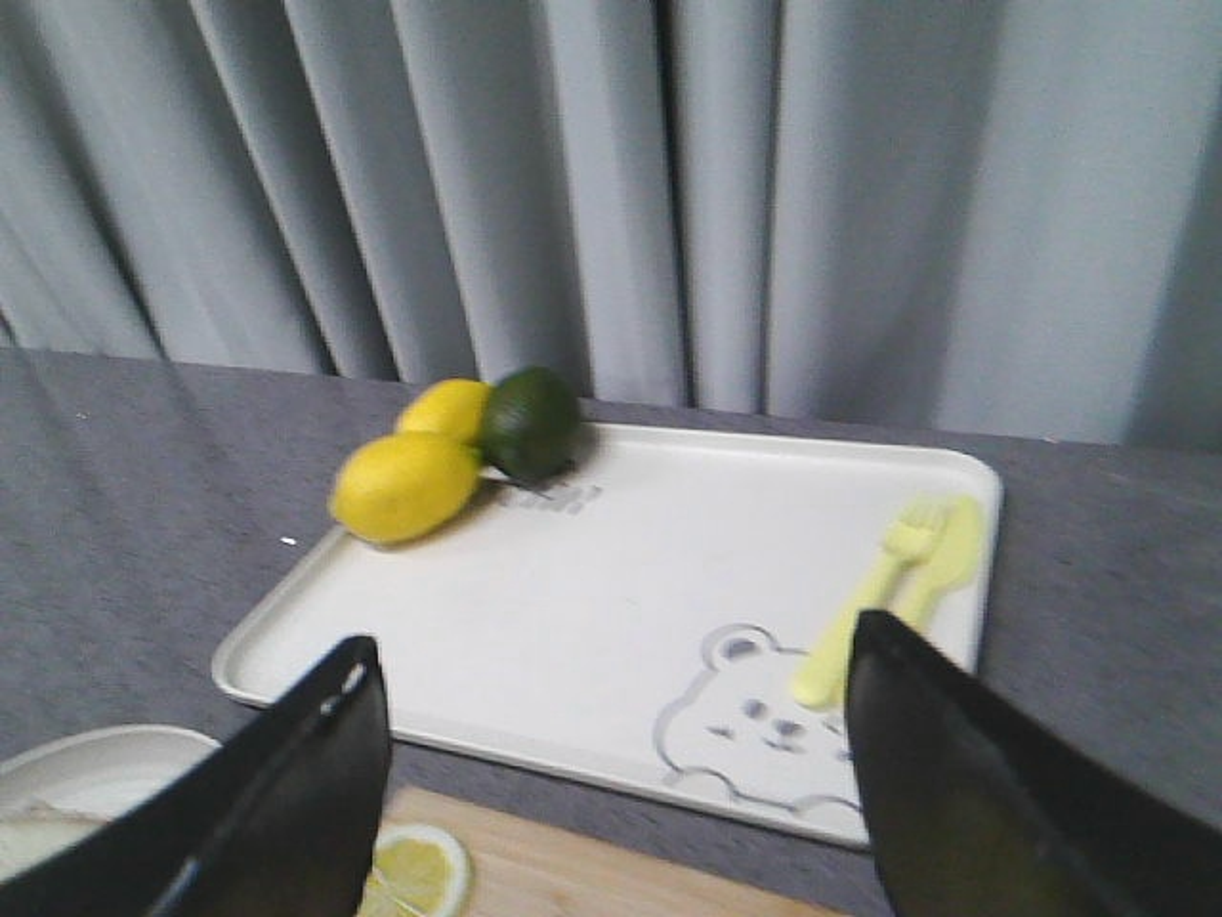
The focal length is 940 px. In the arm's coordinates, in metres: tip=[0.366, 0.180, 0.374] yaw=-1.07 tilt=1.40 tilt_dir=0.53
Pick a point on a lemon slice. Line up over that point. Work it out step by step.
Lemon slice: pixel (422, 864)
Where the gripper would land: below the image
Error right in the image ≈ -0.120 m
Error up in the image ≈ 0.147 m
Image right, in the arm's axes = (cos(yaw), sin(yaw)) = (cos(-1.07), sin(-1.07)) = (0.480, -0.877)
Image up, in the arm's axes = (-sin(yaw), cos(yaw)) = (0.877, 0.480)
Move = error right × image right + error up × image up = -0.120 × (0.480, -0.877) + 0.147 × (0.877, 0.480) = (0.071, 0.176) m
New position = tip + move = (0.366, 0.180) + (0.071, 0.176) = (0.437, 0.356) m
Distance to move = √(0.071² + 0.176²) = 0.190 m
Already lined up (within 0.02 m)? 0.190 ≥ 0.02, so no
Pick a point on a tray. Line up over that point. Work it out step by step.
Tray: pixel (558, 635)
Where the gripper would land: below the image
Error right in the image ≈ -0.077 m
Error up in the image ≈ 0.284 m
Image right, in the arm's axes = (cos(yaw), sin(yaw)) = (cos(-1.07), sin(-1.07)) = (0.480, -0.877)
Image up, in the arm's axes = (-sin(yaw), cos(yaw)) = (0.877, 0.480)
Move = error right × image right + error up × image up = -0.077 × (0.480, -0.877) + 0.284 × (0.877, 0.480) = (0.212, 0.204) m
New position = tip + move = (0.366, 0.180) + (0.212, 0.204) = (0.578, 0.384) m
Distance to move = √(0.212² + 0.204²) = 0.294 m
Already lined up (within 0.02 m)? 0.294 ≥ 0.02, so no
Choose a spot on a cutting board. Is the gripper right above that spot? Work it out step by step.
Cutting board: pixel (537, 870)
Where the gripper would land: below the image
Error right in the image ≈ -0.077 m
Error up in the image ≈ 0.145 m
Image right, in the arm's axes = (cos(yaw), sin(yaw)) = (cos(-1.07), sin(-1.07)) = (0.480, -0.877)
Image up, in the arm's axes = (-sin(yaw), cos(yaw)) = (0.877, 0.480)
Move = error right × image right + error up × image up = -0.077 × (0.480, -0.877) + 0.145 × (0.877, 0.480) = (0.090, 0.137) m
New position = tip + move = (0.366, 0.180) + (0.090, 0.137) = (0.456, 0.317) m
Distance to move = √(0.090² + 0.137²) = 0.164 m
Lined up (within 0.02 m)? 0.164 ≥ 0.02, so no
